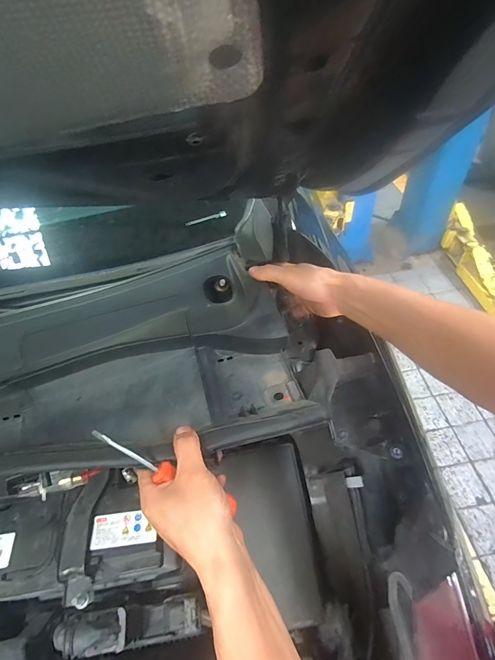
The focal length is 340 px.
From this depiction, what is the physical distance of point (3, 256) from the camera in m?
1.57

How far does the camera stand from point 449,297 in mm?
2045

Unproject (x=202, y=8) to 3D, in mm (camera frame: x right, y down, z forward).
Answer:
(-19, -138, 147)

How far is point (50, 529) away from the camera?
486 mm

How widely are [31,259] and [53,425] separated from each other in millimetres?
1492

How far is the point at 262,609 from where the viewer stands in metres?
0.29

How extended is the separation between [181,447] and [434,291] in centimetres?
211.7

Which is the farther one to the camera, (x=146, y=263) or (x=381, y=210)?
(x=381, y=210)

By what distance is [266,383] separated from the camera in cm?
49.5

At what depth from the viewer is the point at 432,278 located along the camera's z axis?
81.39 inches

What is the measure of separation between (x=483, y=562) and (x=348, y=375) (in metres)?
1.22

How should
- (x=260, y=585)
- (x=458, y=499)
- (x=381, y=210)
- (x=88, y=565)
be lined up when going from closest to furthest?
1. (x=260, y=585)
2. (x=88, y=565)
3. (x=458, y=499)
4. (x=381, y=210)

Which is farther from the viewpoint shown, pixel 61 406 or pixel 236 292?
pixel 236 292

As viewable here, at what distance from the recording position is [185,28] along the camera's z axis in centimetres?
15.3

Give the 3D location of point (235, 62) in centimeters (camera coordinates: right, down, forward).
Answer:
(-0.7, -15.4, 19.9)

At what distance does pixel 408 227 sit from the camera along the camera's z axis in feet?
7.05

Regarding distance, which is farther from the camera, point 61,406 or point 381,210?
point 381,210

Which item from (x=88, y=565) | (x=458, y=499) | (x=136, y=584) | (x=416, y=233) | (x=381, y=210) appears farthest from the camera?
(x=381, y=210)

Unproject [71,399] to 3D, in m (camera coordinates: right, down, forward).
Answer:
(-0.243, 0.096, 0.474)

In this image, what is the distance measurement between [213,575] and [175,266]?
0.44 meters

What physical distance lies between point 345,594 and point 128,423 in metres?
0.40

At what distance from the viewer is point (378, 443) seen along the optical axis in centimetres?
47.2

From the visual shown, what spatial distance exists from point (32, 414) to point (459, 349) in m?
0.54
